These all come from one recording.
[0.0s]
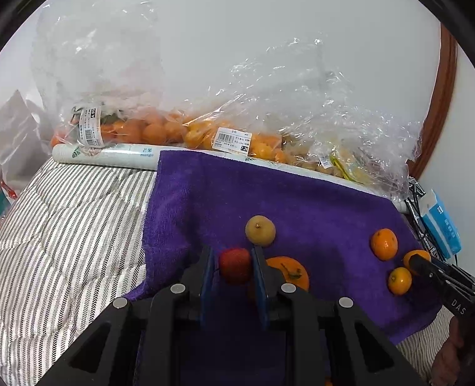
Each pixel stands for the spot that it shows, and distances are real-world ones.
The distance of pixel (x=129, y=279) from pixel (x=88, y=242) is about 5.9 cm.
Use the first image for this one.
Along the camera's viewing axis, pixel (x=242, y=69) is 25.4 cm out.
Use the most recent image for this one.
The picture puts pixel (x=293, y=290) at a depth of 7.2 cm.
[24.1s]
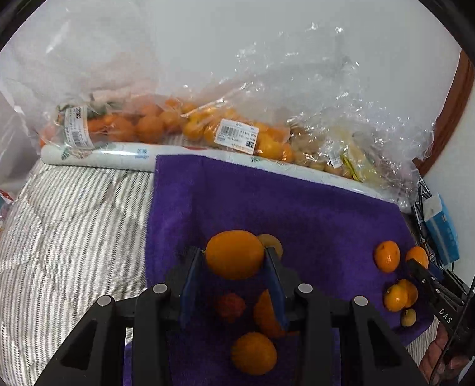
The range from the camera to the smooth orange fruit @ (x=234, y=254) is 10.4 cm.
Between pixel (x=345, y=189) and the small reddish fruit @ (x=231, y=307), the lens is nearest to the small reddish fruit @ (x=231, y=307).
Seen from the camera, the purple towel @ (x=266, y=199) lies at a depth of 20.0 cm.
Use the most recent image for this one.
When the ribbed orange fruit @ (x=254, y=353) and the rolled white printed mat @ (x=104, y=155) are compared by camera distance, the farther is the rolled white printed mat.
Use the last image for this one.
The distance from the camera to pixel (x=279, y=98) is 25.8 cm.
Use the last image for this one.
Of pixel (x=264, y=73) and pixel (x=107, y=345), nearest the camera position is pixel (x=107, y=345).
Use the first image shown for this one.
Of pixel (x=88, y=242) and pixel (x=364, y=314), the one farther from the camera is pixel (x=88, y=242).
